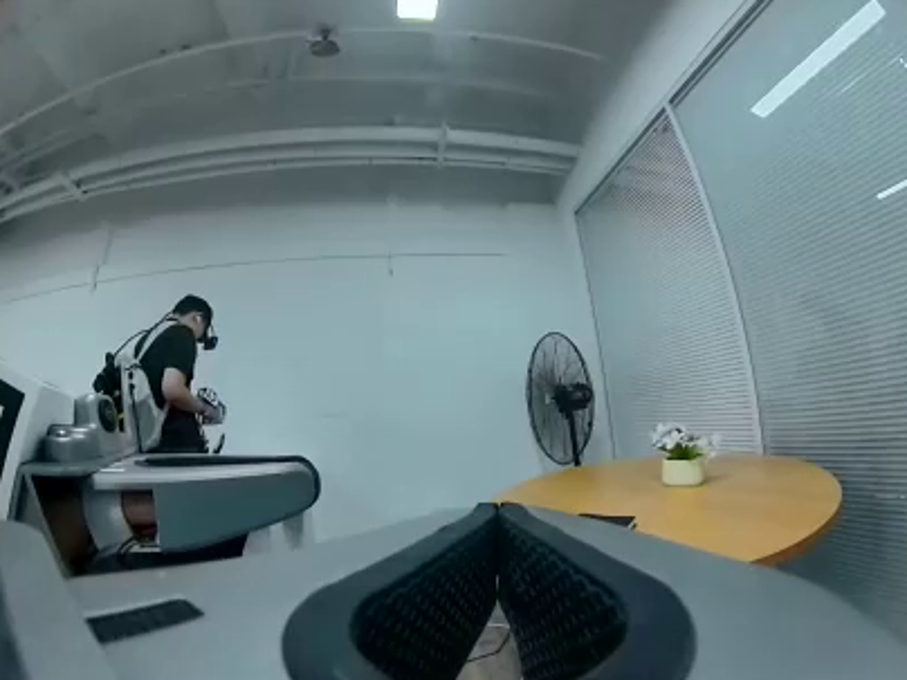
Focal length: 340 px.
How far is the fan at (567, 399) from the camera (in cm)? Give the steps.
True span ≈ 38.7 cm
Edge pixels: (528, 399), (593, 399)
Apparent span = 593 − 528 = 65 px
Distance from the camera = focal length × true span ÷ apparent span = 340 × 38.7 ÷ 65 = 202.4 cm
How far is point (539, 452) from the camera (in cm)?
225.5
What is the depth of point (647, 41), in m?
1.45
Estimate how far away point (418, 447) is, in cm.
211.9
